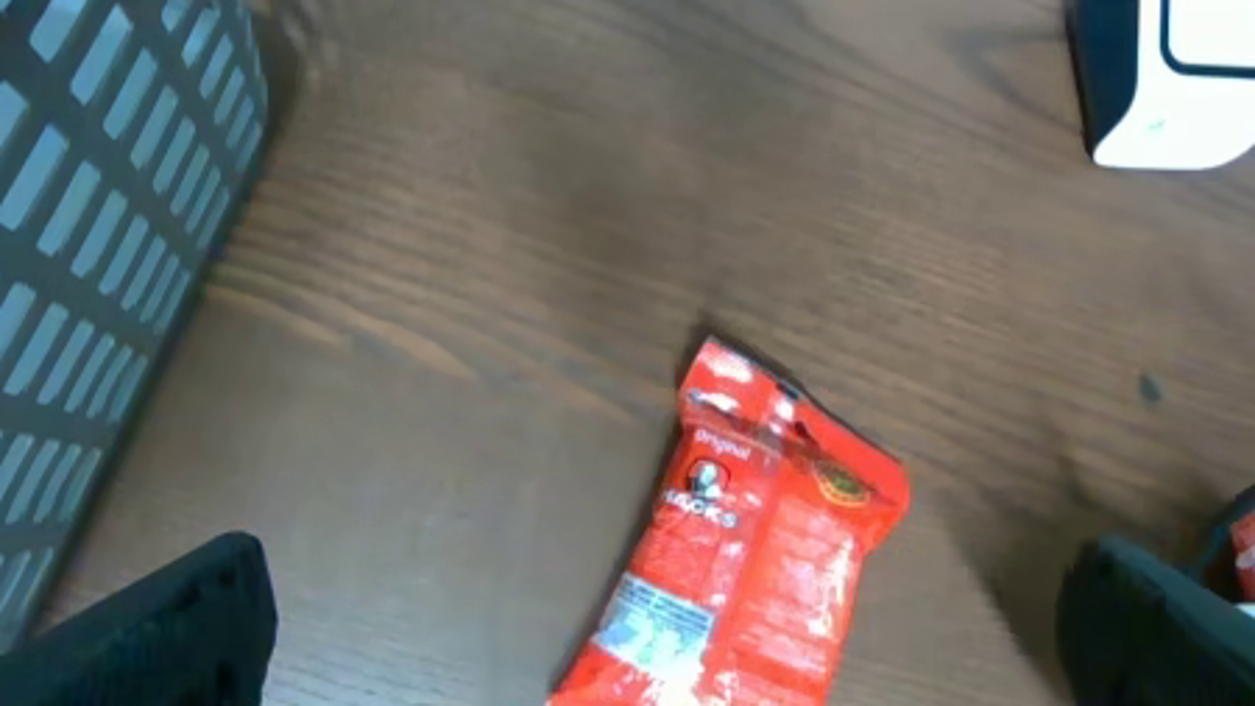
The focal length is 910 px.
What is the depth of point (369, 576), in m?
0.381
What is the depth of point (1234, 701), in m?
0.068
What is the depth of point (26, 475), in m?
0.277
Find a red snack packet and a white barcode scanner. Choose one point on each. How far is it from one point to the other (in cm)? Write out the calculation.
Red snack packet: at (698, 679), depth ≈ 35.9 cm
White barcode scanner: at (1183, 15), depth ≈ 44.5 cm
Offset across the image ≈ 37.8 cm
Depth offset = 44.5 - 35.9 = 8.6 cm
Total distance = sqrt(offset across the image^2 + depth offset^2) = sqrt(37.8^2 + 8.6^2) = 38.8 cm
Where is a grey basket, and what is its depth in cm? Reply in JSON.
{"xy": [18, 96], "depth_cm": 20.2}
